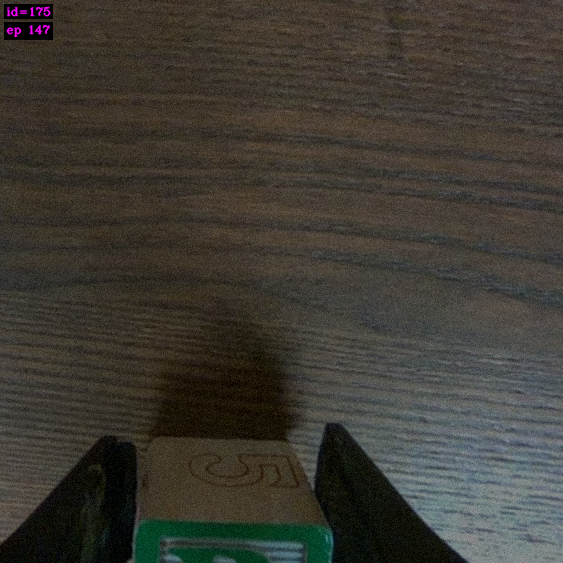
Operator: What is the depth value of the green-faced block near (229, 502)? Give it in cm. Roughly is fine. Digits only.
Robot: 8
